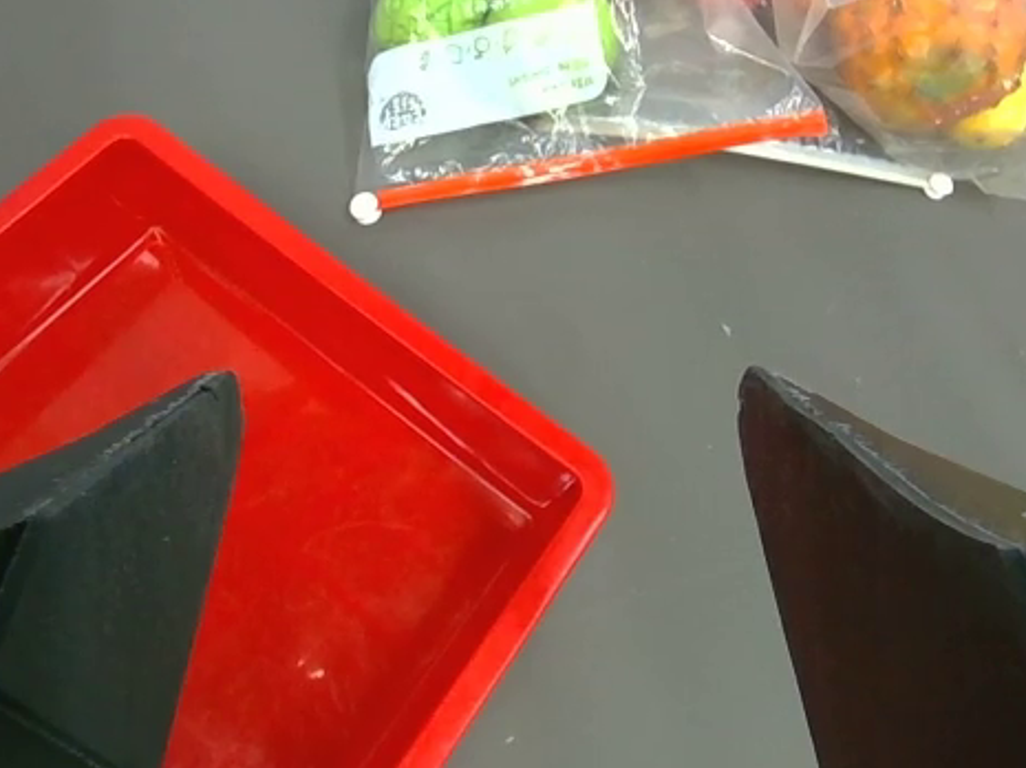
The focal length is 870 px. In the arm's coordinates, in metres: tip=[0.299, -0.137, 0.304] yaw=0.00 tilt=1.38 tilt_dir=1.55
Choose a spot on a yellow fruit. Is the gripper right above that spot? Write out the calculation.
Yellow fruit: at (1002, 124)
Spot straight below the gripper: (410, 620)
Error right in the picture ≈ 0.308 m
Error up in the picture ≈ 0.250 m
Picture right, in the arm's axes = (cos(yaw), sin(yaw)) = (cos(0.00), sin(0.00)) = (1.000, 0.000)
Picture up, in the arm's axes = (-sin(yaw), cos(yaw)) = (0.000, 1.000)
Move = error right × picture right + error up × picture up = 0.308 × (1.000, 0.000) + 0.250 × (0.000, 1.000) = (0.308, 0.250) m
Goal = tip + move = (0.299, -0.137) + (0.308, 0.250) = (0.607, 0.113) m
Length of the move = √(0.308² + 0.250²) = 0.397 m
Lined up (within 0.02 m)? 0.397 ≥ 0.02, so no
